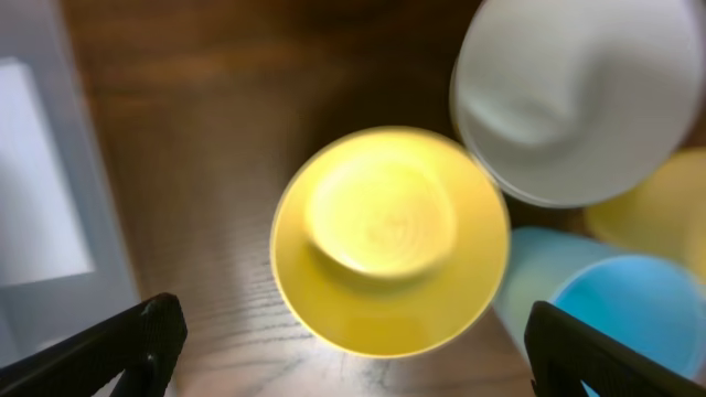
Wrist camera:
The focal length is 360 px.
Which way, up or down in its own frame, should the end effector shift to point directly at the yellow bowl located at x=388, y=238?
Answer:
down
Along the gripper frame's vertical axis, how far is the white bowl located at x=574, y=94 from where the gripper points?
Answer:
3.9 centimetres up
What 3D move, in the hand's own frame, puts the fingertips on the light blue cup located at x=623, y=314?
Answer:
15.4 centimetres right, 7.3 centimetres down and 8.4 centimetres forward
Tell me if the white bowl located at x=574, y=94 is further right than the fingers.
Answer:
yep
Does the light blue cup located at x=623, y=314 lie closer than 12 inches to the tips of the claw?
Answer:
yep
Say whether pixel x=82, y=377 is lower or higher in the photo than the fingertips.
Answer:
lower
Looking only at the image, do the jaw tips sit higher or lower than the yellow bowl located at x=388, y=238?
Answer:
lower
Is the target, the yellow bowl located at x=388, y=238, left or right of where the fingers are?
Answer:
right
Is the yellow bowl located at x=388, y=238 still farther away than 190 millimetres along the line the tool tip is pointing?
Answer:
nope
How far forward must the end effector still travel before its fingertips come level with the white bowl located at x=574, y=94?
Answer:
approx. 14.6 centimetres
